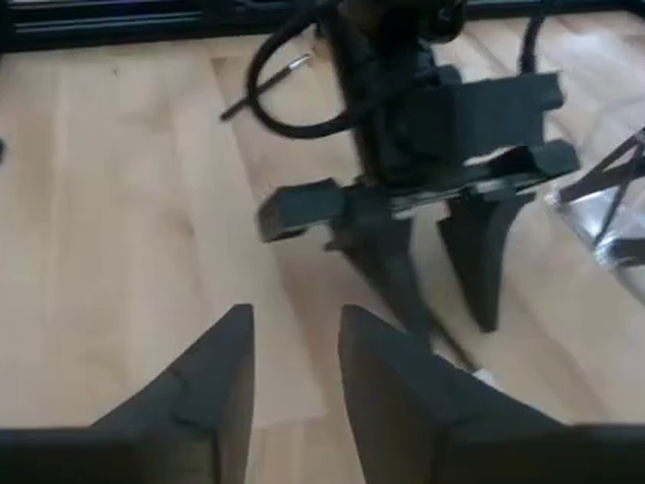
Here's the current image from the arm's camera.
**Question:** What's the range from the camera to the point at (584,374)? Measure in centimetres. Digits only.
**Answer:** 28.7

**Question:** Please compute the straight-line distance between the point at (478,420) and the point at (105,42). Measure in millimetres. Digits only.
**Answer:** 513

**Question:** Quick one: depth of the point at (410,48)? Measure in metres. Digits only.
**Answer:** 0.263

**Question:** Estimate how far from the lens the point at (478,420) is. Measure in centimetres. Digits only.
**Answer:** 6.4

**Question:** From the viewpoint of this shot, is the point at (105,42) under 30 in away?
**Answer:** yes

